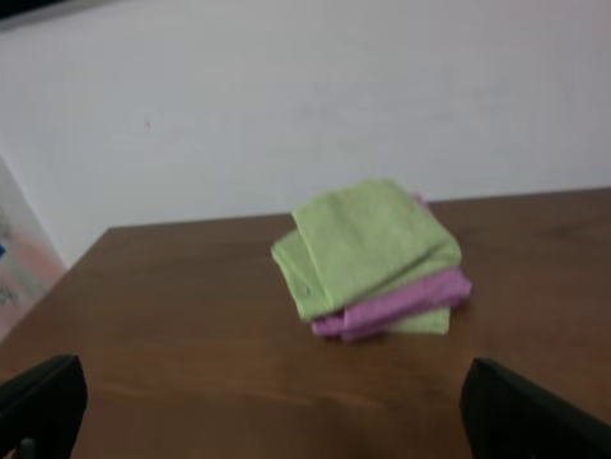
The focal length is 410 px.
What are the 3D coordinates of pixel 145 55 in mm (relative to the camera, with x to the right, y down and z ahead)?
(-256, -279, 640)

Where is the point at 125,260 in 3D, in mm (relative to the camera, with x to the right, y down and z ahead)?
(-298, 51, 658)

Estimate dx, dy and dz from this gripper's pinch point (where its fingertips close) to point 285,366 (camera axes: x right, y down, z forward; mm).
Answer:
(-12, 107, 330)

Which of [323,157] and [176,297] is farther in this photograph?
[323,157]

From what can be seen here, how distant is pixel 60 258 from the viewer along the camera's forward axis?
910 mm

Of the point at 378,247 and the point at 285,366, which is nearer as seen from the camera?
the point at 378,247

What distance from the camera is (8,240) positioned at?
0.790 m

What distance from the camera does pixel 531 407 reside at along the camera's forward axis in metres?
0.075

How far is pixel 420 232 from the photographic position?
39.3 cm

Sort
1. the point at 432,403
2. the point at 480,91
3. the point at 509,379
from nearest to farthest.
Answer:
the point at 509,379, the point at 432,403, the point at 480,91

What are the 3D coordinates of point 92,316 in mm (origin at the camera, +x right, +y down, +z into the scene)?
(-296, 121, 548)

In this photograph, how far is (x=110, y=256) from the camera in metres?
0.675

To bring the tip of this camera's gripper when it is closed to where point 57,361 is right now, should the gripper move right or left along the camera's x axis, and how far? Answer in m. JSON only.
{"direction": "left", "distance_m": 0.043}

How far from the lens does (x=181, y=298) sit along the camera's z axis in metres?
0.548

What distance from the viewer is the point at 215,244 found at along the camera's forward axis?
65.0 centimetres

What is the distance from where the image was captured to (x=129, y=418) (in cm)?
39.9

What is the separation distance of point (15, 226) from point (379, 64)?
773mm

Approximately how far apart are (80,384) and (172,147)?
2.210ft

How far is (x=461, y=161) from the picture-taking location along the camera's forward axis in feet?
2.110

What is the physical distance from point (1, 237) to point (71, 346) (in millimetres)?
434

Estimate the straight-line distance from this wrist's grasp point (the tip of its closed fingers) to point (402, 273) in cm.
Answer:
30.6

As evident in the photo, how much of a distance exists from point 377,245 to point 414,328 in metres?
0.103

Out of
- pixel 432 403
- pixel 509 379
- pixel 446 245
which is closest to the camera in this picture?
pixel 509 379

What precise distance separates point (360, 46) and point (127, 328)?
0.495m

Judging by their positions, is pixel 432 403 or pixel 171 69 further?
pixel 171 69

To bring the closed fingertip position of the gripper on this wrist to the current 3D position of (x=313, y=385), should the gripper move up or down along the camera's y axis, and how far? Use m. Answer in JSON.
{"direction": "down", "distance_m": 0.116}
